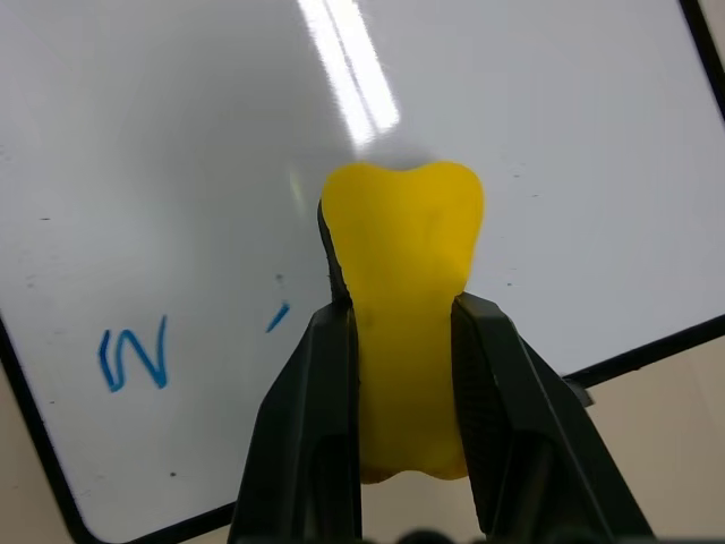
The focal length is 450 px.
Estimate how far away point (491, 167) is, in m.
0.124
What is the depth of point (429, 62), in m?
0.124
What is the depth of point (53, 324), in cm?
13.0
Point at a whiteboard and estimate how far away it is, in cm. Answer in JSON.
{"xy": [175, 130], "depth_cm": 12.8}
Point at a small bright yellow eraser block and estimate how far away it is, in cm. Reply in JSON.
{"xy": [403, 227], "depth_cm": 9.1}
